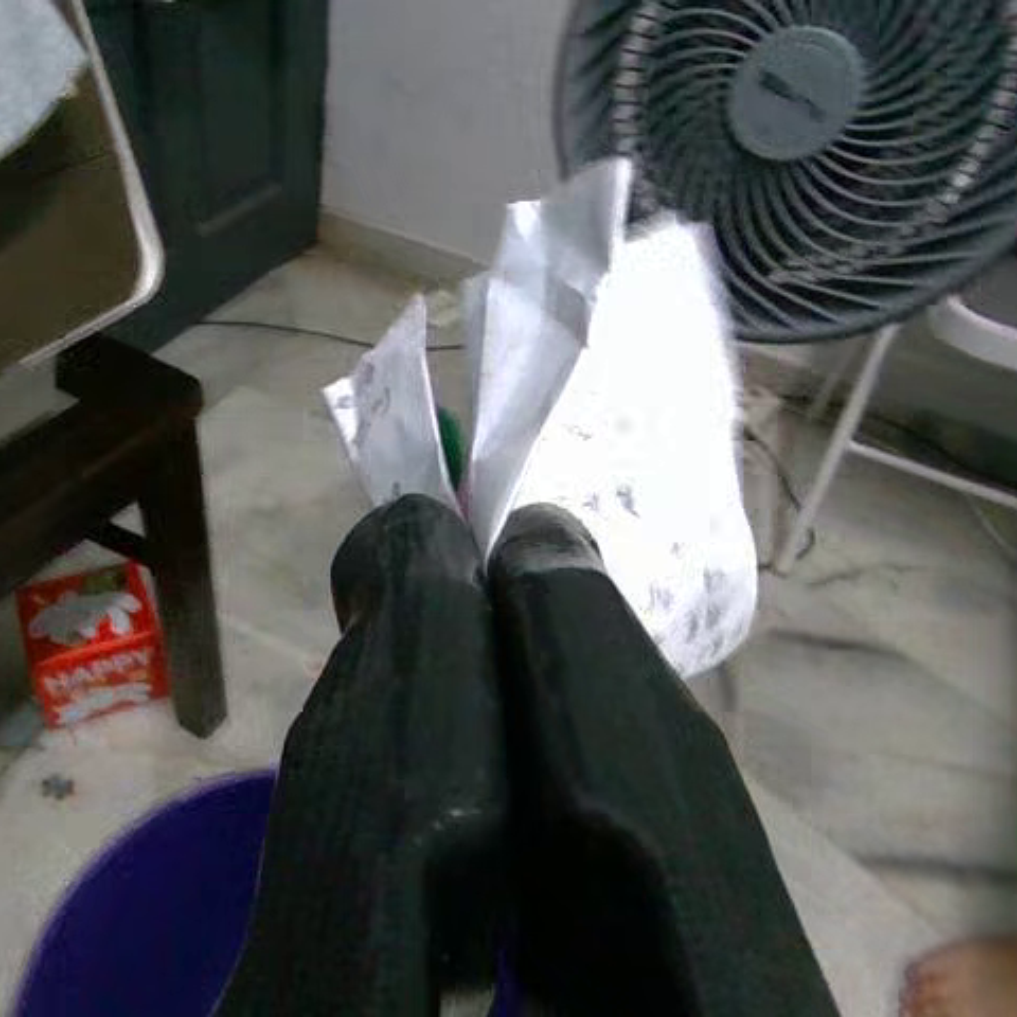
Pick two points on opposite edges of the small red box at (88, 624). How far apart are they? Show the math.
True size ≈ 14.2 cm
Opposite edges: (78, 575), (107, 710)
Size in the image = √((107 - 78)² + (710 - 575)²) = 138 px
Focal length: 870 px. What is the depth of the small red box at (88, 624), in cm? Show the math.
Distance from the camera = focal length · true size / size in the image = 870 · 14.2 / 138 = 89.5 cm
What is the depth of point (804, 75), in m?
0.409
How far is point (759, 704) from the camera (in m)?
0.974
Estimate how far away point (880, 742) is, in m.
0.947
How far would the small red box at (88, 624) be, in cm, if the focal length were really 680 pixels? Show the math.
Distance from the camera = focal length · true size / size in the image = 680 · 14.2 / 138 = 70.0 cm
